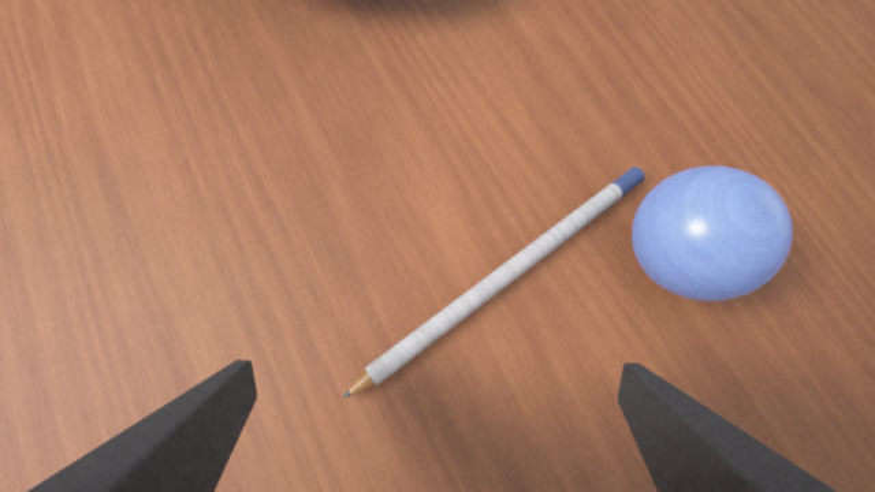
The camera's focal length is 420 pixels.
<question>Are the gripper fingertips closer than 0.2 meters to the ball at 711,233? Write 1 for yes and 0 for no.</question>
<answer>1</answer>
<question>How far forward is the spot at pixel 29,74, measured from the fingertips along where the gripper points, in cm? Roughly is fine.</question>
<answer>About 10 centimeters.</answer>
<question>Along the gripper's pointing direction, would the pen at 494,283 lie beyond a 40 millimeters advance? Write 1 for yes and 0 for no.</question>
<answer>1</answer>
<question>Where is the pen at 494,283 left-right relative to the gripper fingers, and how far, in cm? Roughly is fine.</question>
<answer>2 centimeters right.</answer>
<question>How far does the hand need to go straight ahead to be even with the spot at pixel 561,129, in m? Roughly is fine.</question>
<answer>About 0.10 meters.</answer>
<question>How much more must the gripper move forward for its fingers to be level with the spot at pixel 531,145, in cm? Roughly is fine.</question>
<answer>About 10 centimeters.</answer>
